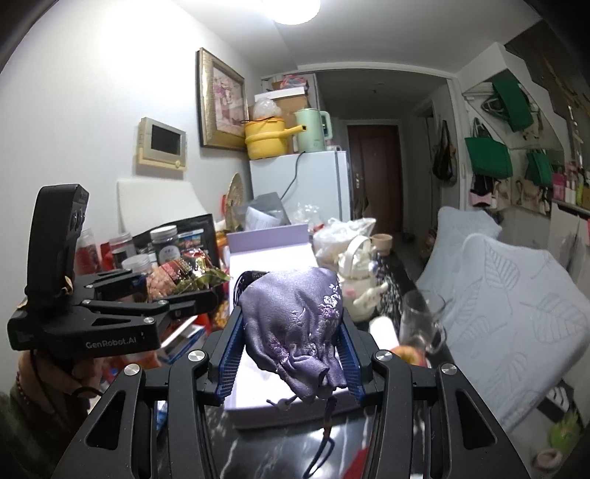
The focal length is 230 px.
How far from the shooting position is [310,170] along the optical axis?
108.2cm

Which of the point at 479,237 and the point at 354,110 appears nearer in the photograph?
the point at 479,237

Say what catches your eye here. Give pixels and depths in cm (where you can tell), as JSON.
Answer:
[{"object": "glass mug", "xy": [420, 321]}, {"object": "purple embroidered pouch", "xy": [295, 324], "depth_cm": 8.7}]

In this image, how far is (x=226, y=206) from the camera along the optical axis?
754 millimetres

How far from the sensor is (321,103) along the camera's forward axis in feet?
5.521

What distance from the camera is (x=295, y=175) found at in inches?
43.41

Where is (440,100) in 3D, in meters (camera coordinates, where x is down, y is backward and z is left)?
(-1.491, -1.488, -1.481)

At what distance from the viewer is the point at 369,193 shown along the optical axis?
3.637 meters

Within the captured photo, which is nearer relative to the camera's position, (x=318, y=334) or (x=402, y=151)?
(x=318, y=334)

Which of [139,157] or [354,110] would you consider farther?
[354,110]

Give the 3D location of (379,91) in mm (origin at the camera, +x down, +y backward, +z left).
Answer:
(-1747, -1881, -974)

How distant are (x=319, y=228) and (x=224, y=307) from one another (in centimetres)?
54.8

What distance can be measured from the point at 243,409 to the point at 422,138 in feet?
11.498

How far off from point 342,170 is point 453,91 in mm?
1463

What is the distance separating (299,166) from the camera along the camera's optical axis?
1085 millimetres

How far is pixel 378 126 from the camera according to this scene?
3.215 meters

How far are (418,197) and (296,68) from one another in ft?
8.516

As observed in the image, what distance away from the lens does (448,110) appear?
140.5 centimetres
